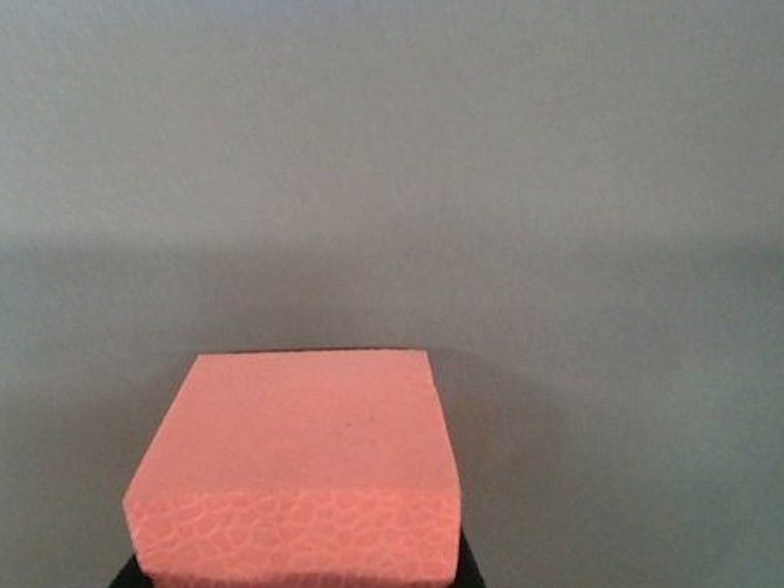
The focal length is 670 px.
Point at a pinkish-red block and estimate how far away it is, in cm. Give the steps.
Location: (291, 499)
Endpoints: (133, 536), (458, 536)
Apparent span = 458 - 133 = 325 px
Physical span: about 6.1 cm
Distance = focal length * physical span / apparent span = 670 * 6.1 / 325 = 12.6 cm
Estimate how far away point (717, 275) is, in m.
0.180
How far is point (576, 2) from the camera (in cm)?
15.9
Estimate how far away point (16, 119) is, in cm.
16.6
